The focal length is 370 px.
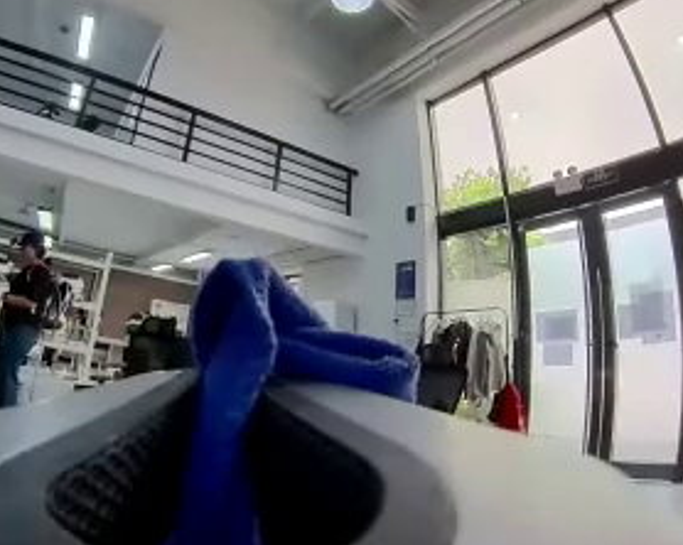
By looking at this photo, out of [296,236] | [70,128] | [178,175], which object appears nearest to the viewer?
[70,128]

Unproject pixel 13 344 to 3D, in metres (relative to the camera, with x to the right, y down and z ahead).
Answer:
(-2.313, 0.671, 2.064)

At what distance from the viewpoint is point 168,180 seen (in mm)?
3406

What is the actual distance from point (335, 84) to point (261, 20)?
4.956 ft

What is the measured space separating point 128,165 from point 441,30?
395.4cm

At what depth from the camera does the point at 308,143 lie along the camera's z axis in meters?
5.09

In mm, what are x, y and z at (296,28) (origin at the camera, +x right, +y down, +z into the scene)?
(-525, -3696, 4865)

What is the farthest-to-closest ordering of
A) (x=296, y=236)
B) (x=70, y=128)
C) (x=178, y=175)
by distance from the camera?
1. (x=296, y=236)
2. (x=178, y=175)
3. (x=70, y=128)

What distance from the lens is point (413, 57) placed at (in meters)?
4.36

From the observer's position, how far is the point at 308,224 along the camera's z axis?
4.60m

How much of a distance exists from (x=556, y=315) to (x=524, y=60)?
112.97 inches

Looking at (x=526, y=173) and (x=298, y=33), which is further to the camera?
(x=298, y=33)

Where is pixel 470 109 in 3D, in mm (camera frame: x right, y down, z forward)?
(1741, -1999, 4542)

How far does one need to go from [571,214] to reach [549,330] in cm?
112.7

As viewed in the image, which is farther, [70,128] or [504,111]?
[504,111]

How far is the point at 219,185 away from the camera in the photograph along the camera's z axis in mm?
3752

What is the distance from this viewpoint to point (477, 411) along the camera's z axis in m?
3.60

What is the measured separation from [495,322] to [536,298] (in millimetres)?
506

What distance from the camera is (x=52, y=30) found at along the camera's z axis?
3937 mm

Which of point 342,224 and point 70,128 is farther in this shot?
point 342,224

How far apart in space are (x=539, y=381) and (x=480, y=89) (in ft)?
11.18

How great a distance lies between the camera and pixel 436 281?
457.4cm

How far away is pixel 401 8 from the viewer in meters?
4.04
